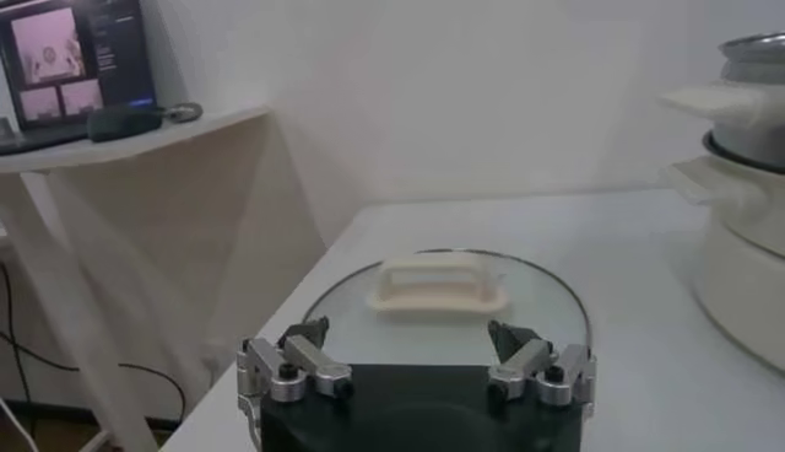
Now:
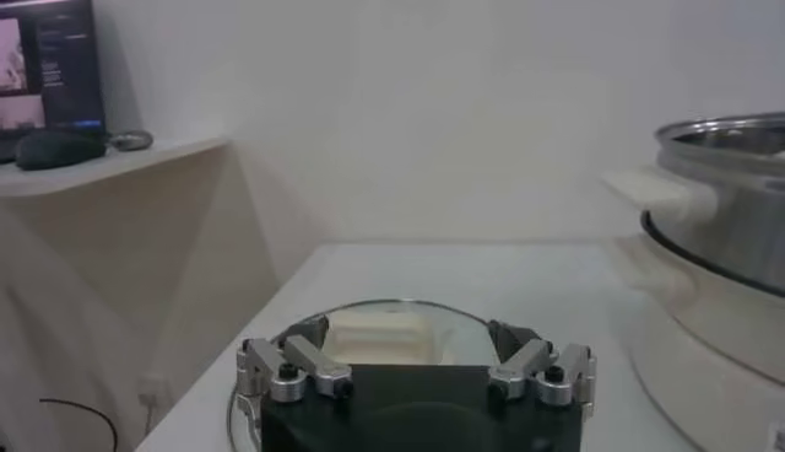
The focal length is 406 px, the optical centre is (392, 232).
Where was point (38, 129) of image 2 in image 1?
[98, 110]
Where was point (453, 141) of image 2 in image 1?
[493, 93]
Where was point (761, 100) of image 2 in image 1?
out of view
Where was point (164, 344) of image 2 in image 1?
[222, 311]
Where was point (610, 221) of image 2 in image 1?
[661, 165]
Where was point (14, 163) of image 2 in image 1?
[85, 139]
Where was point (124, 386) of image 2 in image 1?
[188, 352]
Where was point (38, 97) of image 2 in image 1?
[95, 81]
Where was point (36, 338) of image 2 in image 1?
[108, 310]
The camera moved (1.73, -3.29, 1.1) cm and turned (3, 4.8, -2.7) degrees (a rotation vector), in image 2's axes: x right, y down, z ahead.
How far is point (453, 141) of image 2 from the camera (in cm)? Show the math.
In image 1: (493, 93)
Lens distortion: small
Without the rotation = (493, 93) rotated by (-3, -4.8, 2.7) degrees = (462, 122)
Shift in y = 122 - 141 = -19 px
Pixels from centre = 122 - 232 = -110 px
Depth = (focal length * move down - pixels from centre * move ahead) / shift = (406 * (-3.29) - (-110) * 1.1) / (-19) = (-1335.74 - (-121)) / (-19) = -1214.74 / (-19) = 63.9 cm
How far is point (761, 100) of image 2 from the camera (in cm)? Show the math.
In image 1: out of view, so can't triangulate
Estimated depth ~ 55.2 cm
